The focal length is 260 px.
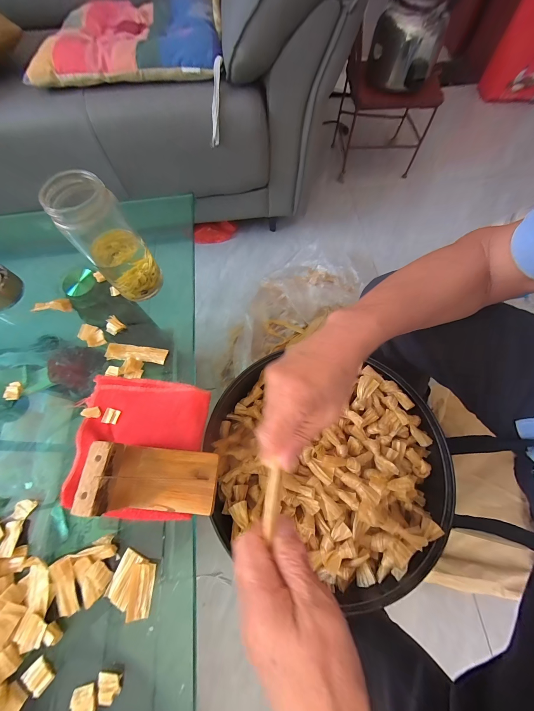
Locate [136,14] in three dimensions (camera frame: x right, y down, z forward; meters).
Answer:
(-0.316, -0.826, 0.630)

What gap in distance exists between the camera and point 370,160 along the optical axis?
105.6 cm

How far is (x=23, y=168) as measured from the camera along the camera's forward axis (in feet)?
2.108

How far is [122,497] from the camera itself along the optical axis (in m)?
0.258

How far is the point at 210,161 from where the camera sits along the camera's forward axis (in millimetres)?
672

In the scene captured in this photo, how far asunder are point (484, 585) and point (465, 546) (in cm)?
7.7

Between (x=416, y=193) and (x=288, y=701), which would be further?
(x=416, y=193)

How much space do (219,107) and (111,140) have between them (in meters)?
0.271

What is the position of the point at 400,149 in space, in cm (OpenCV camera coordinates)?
(54.7, -84.4, 106.4)

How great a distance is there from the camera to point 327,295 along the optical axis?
2.524ft

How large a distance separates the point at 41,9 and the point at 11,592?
1.357 metres

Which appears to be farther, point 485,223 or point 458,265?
point 485,223

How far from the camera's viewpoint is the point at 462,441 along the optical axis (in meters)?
0.441

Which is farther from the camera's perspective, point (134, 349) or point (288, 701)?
point (134, 349)

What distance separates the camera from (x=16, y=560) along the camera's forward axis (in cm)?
27.5

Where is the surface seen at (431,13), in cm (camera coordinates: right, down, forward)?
(55.3, -114.8, 87.3)

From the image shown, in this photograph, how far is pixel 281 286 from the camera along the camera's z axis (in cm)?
76.6

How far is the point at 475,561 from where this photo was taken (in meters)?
0.602

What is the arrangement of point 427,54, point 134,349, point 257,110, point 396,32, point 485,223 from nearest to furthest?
point 134,349 → point 257,110 → point 396,32 → point 427,54 → point 485,223

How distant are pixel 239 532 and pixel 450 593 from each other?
677 millimetres

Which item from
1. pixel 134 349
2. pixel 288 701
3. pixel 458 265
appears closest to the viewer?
pixel 288 701

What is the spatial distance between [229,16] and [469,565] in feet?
4.044

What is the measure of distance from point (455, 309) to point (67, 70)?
847mm
